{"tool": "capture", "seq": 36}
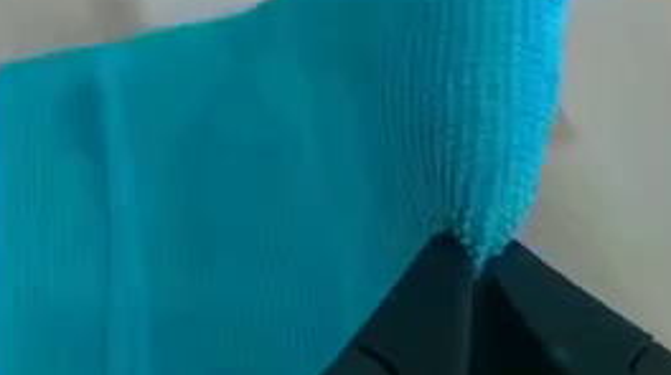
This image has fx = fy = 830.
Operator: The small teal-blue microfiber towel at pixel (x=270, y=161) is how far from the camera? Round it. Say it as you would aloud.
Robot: nineteen centimetres
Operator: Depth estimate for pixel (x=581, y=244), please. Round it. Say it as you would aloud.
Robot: nineteen centimetres
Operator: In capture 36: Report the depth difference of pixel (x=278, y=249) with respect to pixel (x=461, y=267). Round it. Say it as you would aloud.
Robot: nine centimetres
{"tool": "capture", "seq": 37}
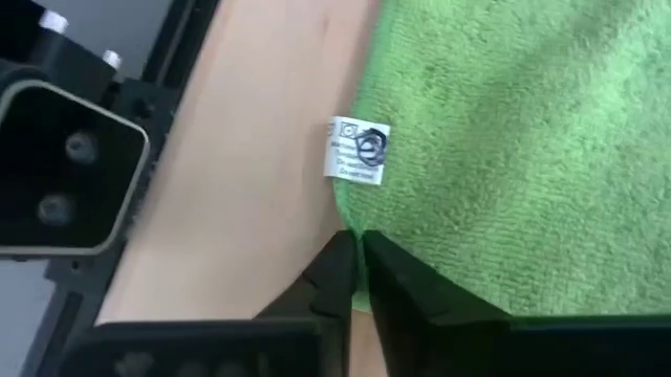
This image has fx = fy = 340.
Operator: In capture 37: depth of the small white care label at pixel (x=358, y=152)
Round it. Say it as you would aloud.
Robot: ten centimetres
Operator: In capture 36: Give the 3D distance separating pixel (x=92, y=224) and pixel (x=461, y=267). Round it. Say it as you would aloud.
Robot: thirteen centimetres
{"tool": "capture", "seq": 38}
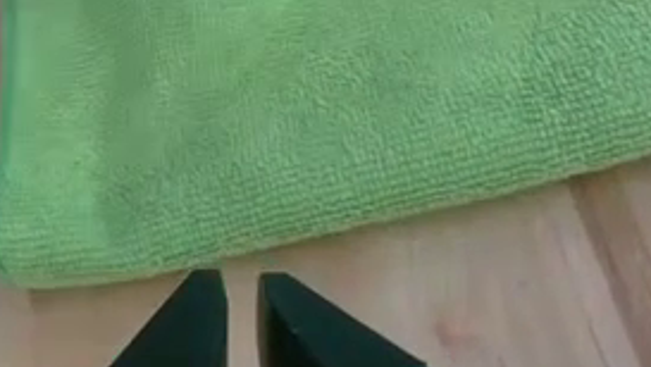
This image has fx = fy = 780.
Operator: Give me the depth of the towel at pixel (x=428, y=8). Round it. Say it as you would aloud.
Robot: twenty-one centimetres
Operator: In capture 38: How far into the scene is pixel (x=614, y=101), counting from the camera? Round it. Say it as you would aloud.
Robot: nineteen centimetres
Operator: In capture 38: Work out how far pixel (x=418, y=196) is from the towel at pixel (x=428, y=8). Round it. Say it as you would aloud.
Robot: five centimetres
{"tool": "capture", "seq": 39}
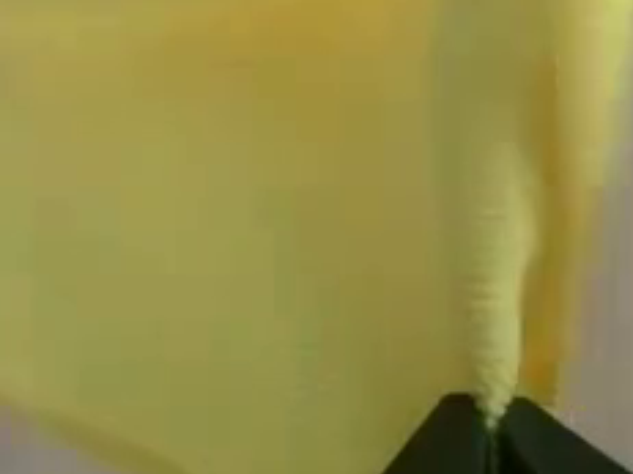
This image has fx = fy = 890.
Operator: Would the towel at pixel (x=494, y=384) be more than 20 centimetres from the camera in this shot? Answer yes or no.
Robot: no
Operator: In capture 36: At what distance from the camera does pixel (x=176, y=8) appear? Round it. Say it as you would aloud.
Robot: twenty-two centimetres
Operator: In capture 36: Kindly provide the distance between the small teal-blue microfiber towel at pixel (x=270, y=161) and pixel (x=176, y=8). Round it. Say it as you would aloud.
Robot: six centimetres
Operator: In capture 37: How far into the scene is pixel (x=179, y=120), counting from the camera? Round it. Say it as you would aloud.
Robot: eleven centimetres
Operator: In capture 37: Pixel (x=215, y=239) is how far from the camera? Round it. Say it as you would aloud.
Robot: eleven centimetres
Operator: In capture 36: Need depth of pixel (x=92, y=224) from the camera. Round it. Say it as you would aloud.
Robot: twenty centimetres
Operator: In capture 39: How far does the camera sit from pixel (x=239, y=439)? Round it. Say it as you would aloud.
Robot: twenty centimetres
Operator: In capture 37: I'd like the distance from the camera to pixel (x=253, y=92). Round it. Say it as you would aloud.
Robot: eleven centimetres
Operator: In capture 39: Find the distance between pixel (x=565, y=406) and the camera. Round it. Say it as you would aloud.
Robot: twenty-two centimetres
